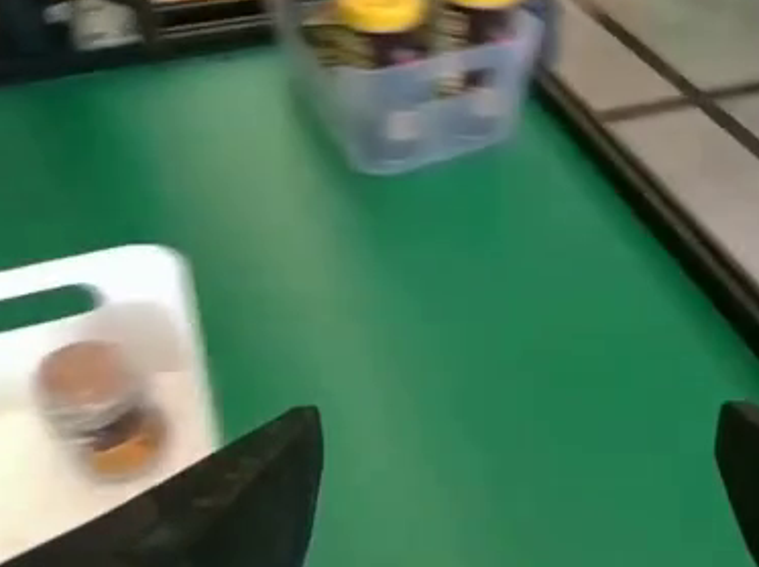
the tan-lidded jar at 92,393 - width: 3.8 cm
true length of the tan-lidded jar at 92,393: 6.3 cm
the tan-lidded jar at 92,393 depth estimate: 26.2 cm
